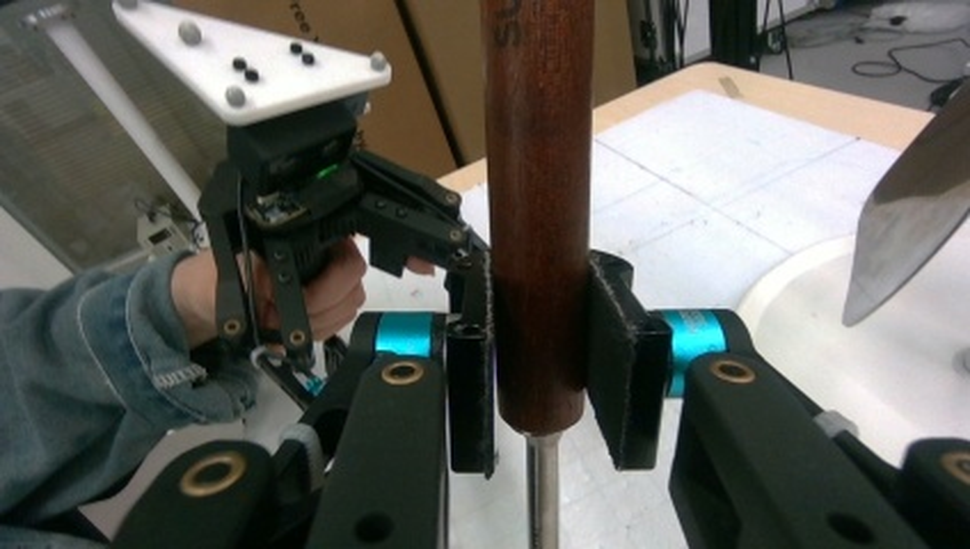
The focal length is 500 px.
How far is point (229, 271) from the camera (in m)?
0.188
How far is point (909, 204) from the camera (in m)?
0.174
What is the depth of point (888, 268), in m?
0.173
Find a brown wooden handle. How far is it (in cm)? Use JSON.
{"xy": [536, 30], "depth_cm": 7.3}
